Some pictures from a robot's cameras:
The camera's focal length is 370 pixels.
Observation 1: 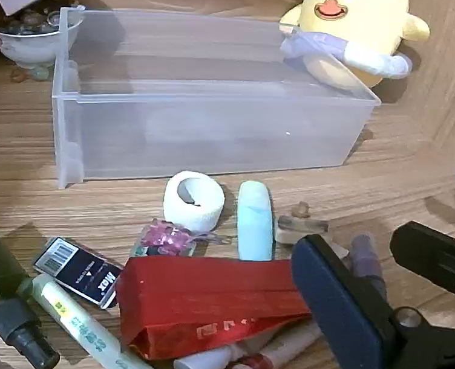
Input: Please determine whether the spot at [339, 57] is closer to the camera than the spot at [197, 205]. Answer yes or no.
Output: No
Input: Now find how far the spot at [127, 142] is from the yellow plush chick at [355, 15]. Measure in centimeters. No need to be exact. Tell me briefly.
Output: About 31 centimetres, straight-line.
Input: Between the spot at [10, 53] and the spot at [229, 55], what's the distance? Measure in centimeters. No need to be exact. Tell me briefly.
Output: ~23 centimetres
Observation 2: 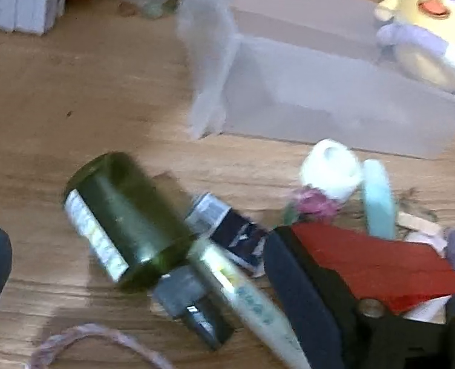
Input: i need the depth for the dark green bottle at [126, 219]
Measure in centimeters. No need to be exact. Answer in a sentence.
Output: The dark green bottle at [126, 219] sits about 14 centimetres away.
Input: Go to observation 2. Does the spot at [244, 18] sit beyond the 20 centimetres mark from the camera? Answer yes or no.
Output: Yes
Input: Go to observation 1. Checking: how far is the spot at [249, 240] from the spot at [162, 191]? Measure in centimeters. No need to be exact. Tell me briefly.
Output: 7 centimetres
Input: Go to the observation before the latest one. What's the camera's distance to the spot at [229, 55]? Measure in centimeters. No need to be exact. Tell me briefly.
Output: About 39 centimetres.
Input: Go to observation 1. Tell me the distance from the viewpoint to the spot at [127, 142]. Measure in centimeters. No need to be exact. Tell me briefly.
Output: 24 centimetres from the camera.
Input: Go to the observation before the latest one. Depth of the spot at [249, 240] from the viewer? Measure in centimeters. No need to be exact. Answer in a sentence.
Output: Its depth is about 24 centimetres.
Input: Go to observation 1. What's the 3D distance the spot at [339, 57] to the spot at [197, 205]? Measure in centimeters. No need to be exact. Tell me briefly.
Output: approx 26 centimetres
